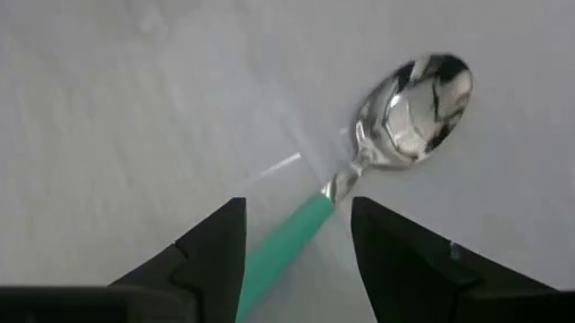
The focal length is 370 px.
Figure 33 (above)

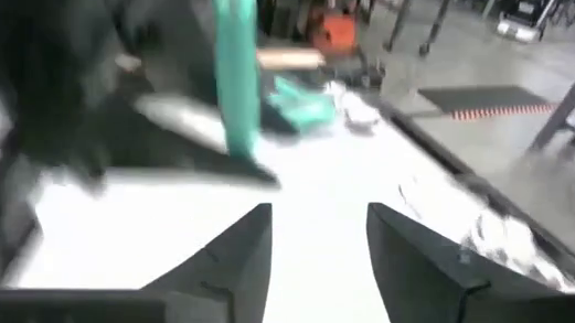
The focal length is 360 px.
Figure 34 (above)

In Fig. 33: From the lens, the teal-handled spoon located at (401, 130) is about 18 cm away.
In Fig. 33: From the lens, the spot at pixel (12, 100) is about 16 cm away.
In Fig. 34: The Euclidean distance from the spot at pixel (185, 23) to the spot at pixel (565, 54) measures 626 cm.
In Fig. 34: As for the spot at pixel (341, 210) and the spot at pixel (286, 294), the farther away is the spot at pixel (341, 210).
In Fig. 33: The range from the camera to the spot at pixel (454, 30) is 19 cm.
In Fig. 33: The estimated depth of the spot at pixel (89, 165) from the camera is 16 cm.
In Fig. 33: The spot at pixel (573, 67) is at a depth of 19 cm.
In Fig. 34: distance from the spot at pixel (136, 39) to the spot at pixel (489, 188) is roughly 52 cm
